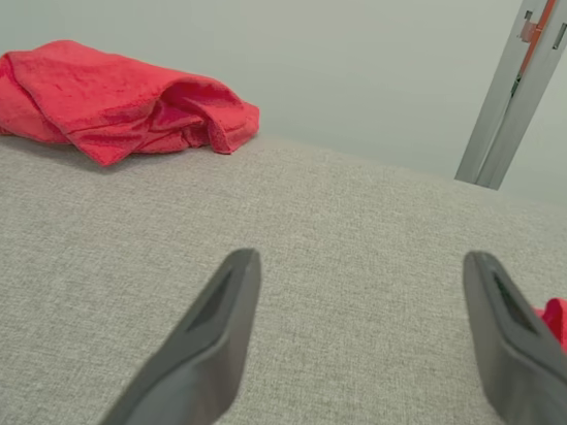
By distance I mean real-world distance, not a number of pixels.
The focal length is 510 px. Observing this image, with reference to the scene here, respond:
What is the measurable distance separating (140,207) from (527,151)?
620 mm

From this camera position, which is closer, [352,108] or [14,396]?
[14,396]

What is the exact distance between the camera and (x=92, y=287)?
0.863ft

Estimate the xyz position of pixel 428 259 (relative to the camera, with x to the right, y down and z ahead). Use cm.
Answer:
(9.5, 3.1, 32.3)

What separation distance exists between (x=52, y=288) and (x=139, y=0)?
1.940 feet

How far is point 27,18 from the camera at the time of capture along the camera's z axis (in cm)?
78.4

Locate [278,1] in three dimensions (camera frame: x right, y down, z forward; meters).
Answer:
(-0.005, -0.288, 0.705)

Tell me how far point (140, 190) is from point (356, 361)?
0.614 feet

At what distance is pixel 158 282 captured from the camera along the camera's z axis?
0.272 m

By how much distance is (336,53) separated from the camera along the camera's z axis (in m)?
0.721

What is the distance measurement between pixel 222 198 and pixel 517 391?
29.1 cm

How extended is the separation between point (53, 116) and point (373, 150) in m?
0.519

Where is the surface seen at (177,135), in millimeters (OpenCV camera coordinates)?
(-79, -58, 396)

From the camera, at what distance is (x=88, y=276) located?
26.9 centimetres

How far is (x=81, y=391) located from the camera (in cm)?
21.4

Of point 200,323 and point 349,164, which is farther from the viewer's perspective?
point 349,164

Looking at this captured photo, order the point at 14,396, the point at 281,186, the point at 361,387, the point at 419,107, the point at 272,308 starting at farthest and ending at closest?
the point at 419,107, the point at 281,186, the point at 272,308, the point at 361,387, the point at 14,396

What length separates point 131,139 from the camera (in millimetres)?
364

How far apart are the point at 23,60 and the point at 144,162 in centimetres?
10.6

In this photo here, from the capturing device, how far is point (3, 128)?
0.385 meters

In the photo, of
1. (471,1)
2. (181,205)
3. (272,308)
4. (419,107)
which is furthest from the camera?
(419,107)

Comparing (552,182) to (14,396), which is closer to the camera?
(14,396)

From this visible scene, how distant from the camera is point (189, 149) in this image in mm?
414
